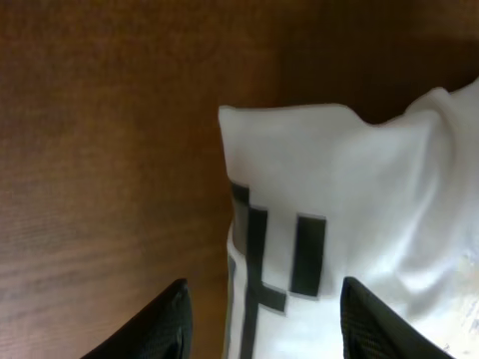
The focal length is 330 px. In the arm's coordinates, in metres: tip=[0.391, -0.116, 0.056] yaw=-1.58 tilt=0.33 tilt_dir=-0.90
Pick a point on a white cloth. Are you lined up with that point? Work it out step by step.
White cloth: pixel (445, 188)
Where the gripper would land: (247, 254)
Offset right in the image: about 0.081 m
Offset up in the image: about 0.022 m
Image right, in the arm's axes = (cos(yaw), sin(yaw)) = (cos(-1.58), sin(-1.58)) = (-0.009, -1.000)
Image up, in the arm's axes = (-sin(yaw), cos(yaw)) = (1.000, -0.009)
Move = offset right * image right + offset up * image up = 0.081 * (-0.009, -1.000) + 0.022 * (1.000, -0.009) = (0.021, -0.081) m
Goal = tip + move = (0.391, -0.116) + (0.021, -0.081) = (0.412, -0.197) m
Distance to move = sqrt(0.021^2 + (-0.081)^2) = 0.084 m
Lined up (within 0.02 m)? 0.084 >= 0.02, so no
